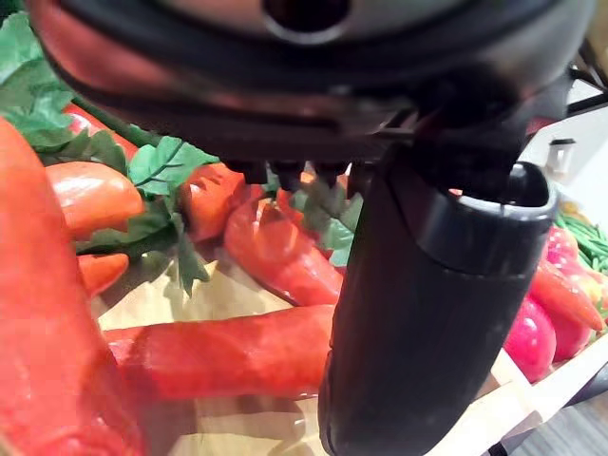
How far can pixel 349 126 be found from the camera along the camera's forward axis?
0.164 ft

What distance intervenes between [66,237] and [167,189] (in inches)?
3.24

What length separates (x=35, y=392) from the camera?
0.06 metres

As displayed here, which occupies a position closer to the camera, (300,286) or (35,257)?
(35,257)

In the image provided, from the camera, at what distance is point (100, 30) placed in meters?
0.04

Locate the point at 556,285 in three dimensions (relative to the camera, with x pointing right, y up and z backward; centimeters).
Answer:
(19.1, -3.4, -22.5)

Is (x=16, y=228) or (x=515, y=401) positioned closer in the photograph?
(x=16, y=228)

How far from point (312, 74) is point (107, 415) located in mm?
94

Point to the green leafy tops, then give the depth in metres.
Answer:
[166,166], 0.158 metres

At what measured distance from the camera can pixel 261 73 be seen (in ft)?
0.14

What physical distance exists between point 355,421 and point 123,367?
0.276 ft

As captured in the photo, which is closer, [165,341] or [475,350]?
[475,350]

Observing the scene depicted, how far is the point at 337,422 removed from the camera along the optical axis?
68 mm

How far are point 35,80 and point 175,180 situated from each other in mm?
81

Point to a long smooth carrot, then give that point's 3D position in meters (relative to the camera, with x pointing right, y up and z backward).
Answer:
(229, 356), at (-0.032, -0.042, -0.106)

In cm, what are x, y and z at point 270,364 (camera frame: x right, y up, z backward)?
(-1.7, -4.6, -10.7)

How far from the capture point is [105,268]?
121 mm

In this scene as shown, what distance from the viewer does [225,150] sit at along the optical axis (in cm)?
6.4

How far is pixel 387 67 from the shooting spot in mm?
40
